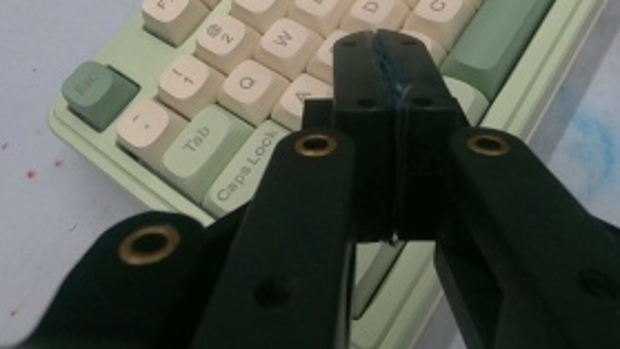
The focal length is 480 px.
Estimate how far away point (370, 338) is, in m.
0.12
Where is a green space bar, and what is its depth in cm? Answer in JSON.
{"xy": [485, 54], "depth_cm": 14.1}
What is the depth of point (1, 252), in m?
0.18
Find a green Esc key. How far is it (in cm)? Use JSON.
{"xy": [98, 92], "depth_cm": 15.5}
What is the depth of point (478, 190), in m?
0.07
